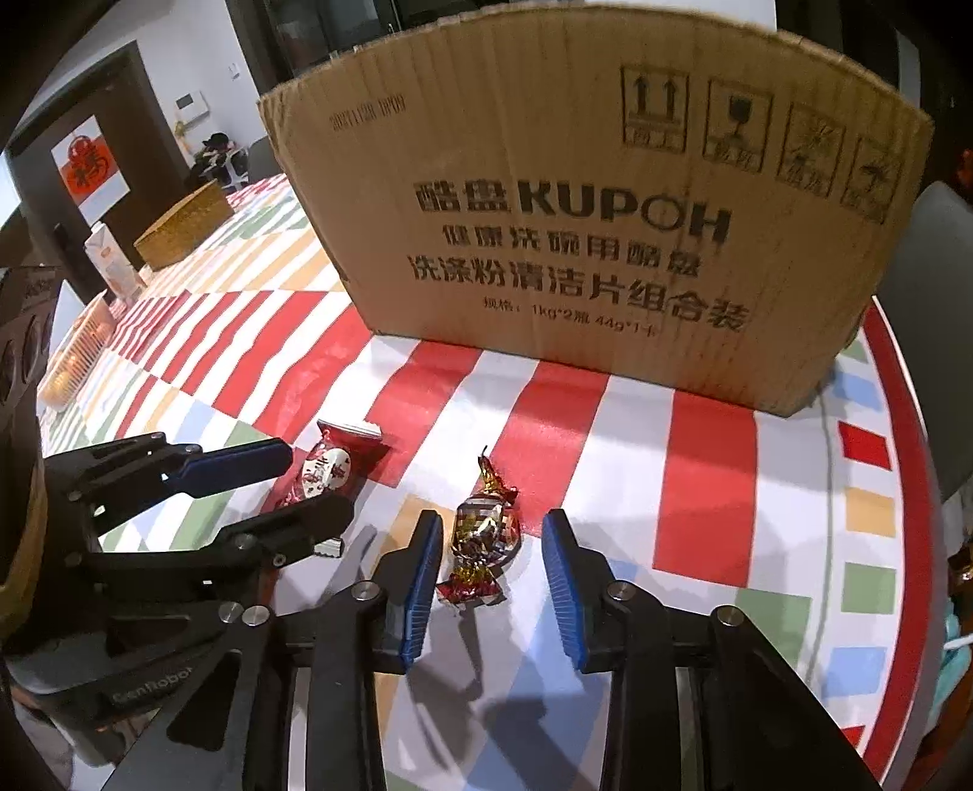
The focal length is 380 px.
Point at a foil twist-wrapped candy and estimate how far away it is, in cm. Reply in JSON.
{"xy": [483, 538], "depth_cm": 11.7}
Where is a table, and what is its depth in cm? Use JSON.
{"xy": [699, 462], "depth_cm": 13.5}
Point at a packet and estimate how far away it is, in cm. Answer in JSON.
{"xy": [325, 468], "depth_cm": 14.2}
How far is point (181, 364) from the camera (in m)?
0.252
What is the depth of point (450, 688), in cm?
10.6
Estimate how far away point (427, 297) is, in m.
0.162
